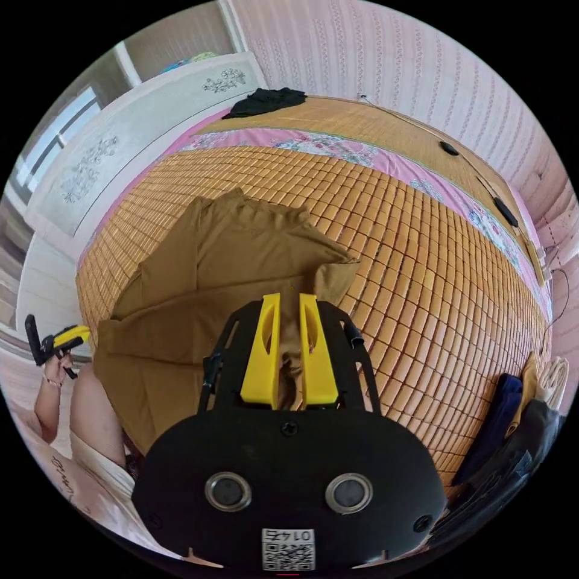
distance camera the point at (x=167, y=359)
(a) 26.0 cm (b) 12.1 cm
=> (a) 26.0 cm
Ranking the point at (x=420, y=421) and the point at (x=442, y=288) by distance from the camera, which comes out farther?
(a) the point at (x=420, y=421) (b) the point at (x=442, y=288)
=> (b) the point at (x=442, y=288)
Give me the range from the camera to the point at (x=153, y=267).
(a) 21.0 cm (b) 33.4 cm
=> (b) 33.4 cm
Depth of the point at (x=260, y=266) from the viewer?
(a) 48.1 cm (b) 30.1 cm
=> (b) 30.1 cm
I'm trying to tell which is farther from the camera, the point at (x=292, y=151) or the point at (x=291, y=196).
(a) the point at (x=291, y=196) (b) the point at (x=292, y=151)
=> (b) the point at (x=292, y=151)
